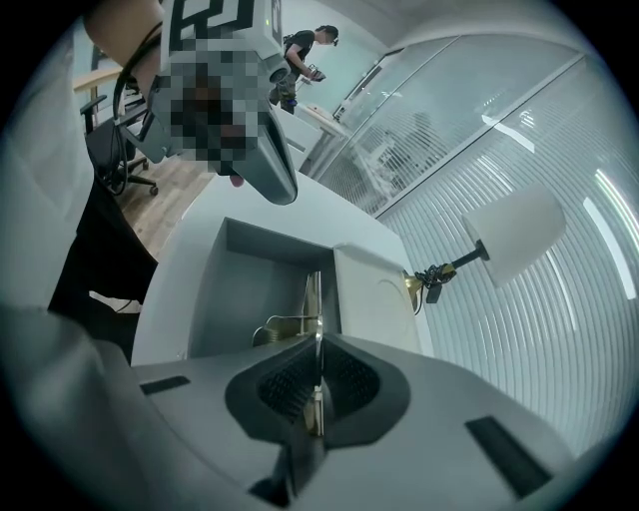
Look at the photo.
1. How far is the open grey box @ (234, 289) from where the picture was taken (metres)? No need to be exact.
0.15m
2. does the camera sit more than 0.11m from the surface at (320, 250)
yep
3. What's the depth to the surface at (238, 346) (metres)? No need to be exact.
0.13m
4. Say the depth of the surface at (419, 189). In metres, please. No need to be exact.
0.55m
